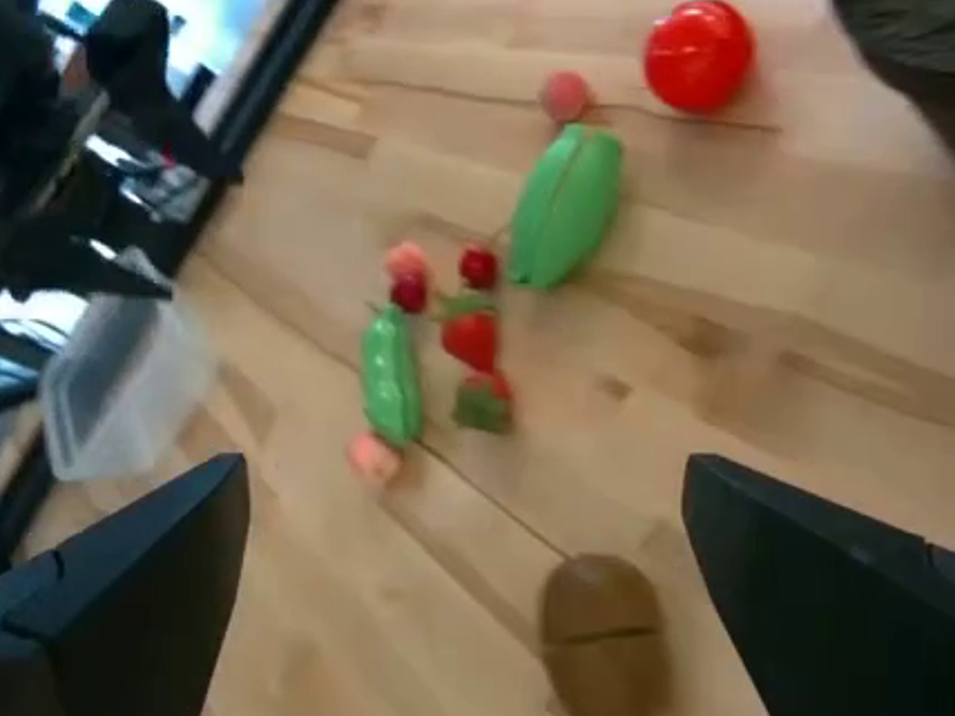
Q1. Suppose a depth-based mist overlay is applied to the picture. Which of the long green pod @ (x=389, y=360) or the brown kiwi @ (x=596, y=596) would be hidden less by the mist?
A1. the brown kiwi

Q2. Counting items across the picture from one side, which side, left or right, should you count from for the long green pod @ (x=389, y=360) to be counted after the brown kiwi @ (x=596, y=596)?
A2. right

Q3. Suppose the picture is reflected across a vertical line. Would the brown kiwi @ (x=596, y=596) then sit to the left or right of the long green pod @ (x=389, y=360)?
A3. left

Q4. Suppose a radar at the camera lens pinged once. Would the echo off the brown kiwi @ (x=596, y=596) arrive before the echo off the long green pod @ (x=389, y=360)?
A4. yes

